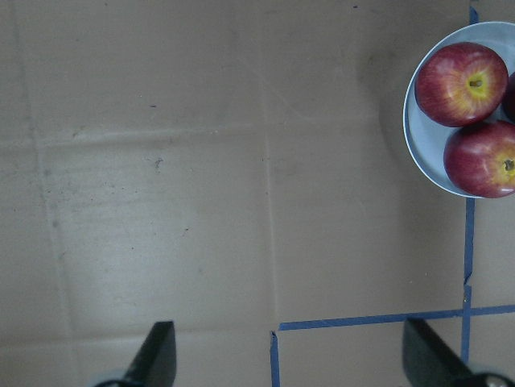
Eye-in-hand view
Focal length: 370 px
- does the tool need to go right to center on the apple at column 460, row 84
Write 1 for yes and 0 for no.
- 1
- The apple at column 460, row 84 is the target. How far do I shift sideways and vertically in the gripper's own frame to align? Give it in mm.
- Right: 170 mm, up: 139 mm
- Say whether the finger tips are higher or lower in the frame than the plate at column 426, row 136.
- Lower
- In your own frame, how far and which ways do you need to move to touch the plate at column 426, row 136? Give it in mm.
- Right: 169 mm, up: 95 mm, forward: 259 mm
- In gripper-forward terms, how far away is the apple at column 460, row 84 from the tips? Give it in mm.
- Approximately 196 mm
